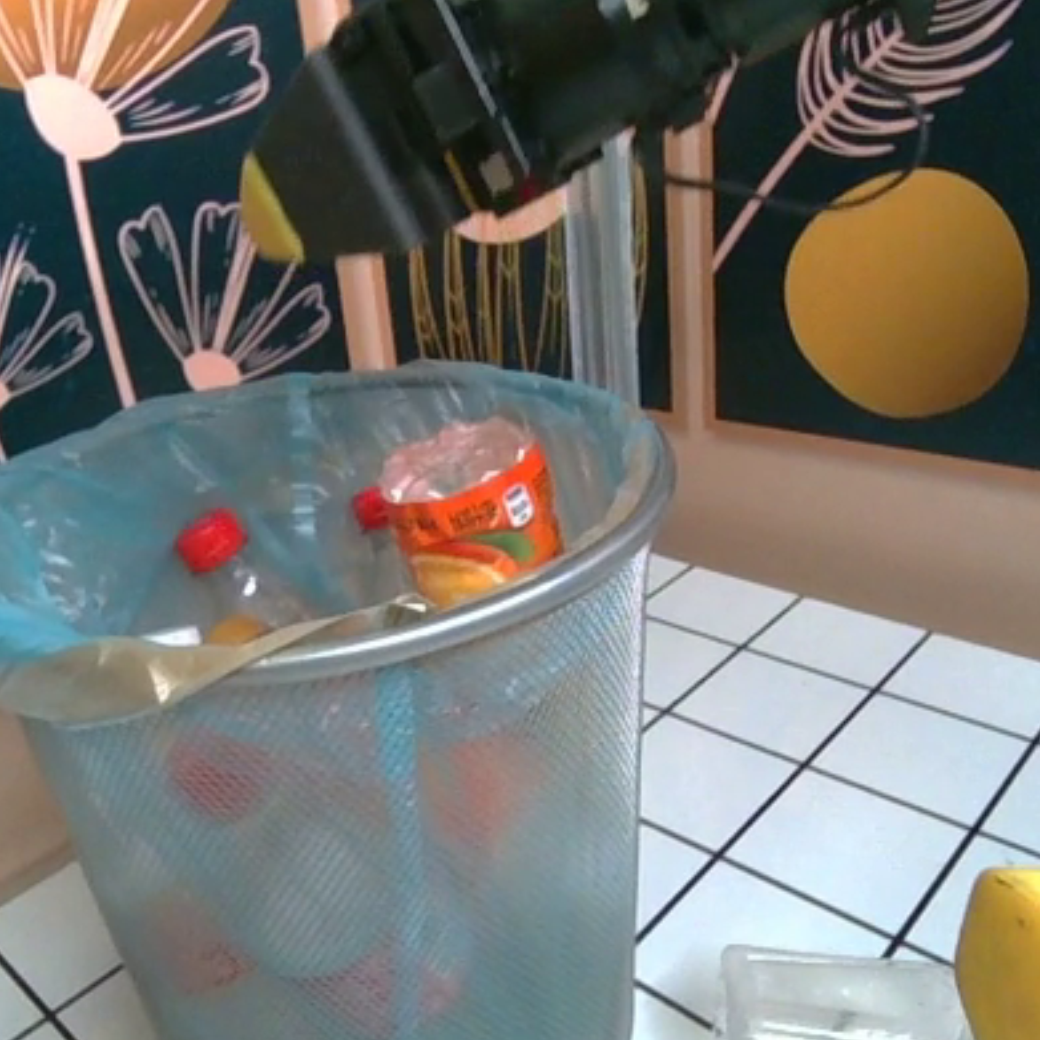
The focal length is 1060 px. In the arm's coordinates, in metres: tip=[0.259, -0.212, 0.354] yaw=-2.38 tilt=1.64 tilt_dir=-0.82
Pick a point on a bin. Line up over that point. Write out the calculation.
Bin: pixel (357, 836)
Going straight down, the gripper lands: below the image
Offset right in the image ≈ -0.042 m
Offset up in the image ≈ 0.178 m
Image right, in the arm's axes = (cos(yaw), sin(yaw)) = (cos(-2.38), sin(-2.38)) = (-0.724, -0.690)
Image up, in the arm's axes = (-sin(yaw), cos(yaw)) = (0.690, -0.724)
Move = offset right × image right + offset up × image up = -0.042 × (-0.724, -0.690) + 0.178 × (0.690, -0.724) = (0.153, -0.100) m
Target = tip + move = (0.259, -0.212) + (0.153, -0.100) = (0.412, -0.312) m
Length of the move = √(0.153² + (-0.100)²) = 0.183 m
Lined up before the move (within 0.02 m)? 0.183 ≥ 0.02, so no
